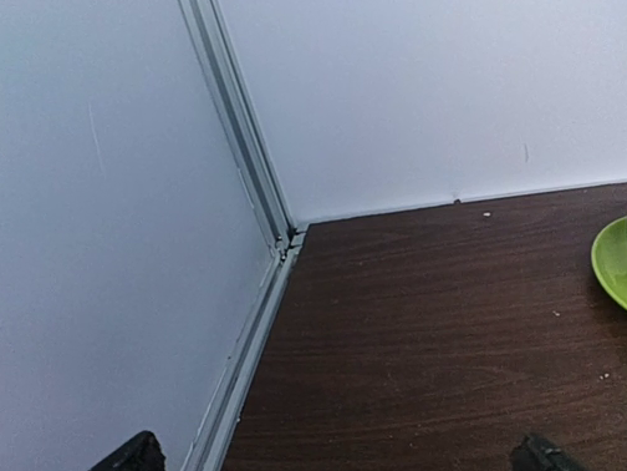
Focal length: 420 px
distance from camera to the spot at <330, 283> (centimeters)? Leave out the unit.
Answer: 39.3
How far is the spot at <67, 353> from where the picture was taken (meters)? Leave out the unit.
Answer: 0.209
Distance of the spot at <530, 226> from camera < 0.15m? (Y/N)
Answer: N
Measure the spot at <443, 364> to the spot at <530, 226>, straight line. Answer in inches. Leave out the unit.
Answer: 7.5
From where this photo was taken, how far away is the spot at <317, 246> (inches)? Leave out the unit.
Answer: 17.9
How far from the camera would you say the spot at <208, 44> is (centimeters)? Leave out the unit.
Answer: 41.0
